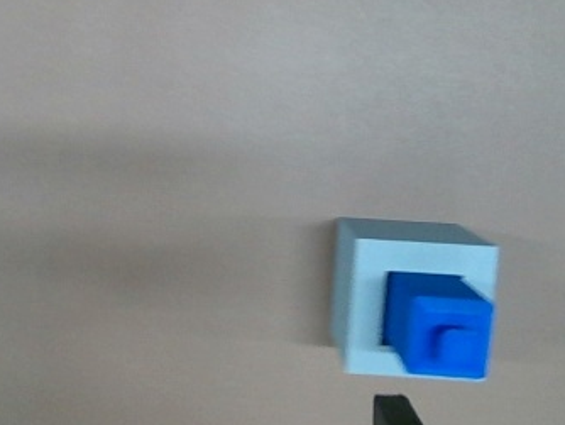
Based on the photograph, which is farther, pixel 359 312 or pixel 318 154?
pixel 318 154

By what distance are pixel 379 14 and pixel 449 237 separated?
0.171m

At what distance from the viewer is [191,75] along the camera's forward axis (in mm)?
479

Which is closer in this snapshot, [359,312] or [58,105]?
[359,312]

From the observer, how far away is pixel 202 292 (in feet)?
1.658

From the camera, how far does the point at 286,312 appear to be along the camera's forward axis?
51.2cm

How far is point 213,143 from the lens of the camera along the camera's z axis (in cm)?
48.8

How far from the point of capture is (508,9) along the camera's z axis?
1.594 feet

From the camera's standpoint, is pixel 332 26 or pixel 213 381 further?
pixel 213 381

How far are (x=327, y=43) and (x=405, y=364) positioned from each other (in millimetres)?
236

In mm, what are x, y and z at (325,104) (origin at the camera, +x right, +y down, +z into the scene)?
(32, -82, 488)

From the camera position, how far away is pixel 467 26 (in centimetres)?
48.6

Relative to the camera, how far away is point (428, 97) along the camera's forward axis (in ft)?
1.616

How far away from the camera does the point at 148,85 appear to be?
47.8cm

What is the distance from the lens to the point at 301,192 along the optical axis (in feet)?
1.633

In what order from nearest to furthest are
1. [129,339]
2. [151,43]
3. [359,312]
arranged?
[359,312] → [151,43] → [129,339]

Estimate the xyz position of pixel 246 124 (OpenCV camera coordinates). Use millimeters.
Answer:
(-28, -67, 487)

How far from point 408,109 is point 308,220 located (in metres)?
0.112

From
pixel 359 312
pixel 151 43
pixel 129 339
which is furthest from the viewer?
pixel 129 339

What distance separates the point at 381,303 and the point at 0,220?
0.290 meters

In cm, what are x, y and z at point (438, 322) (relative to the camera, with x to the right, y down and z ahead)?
(8.6, 6.0, 37.5)

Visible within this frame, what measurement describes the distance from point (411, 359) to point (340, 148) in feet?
0.581

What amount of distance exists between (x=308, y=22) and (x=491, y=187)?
0.608ft
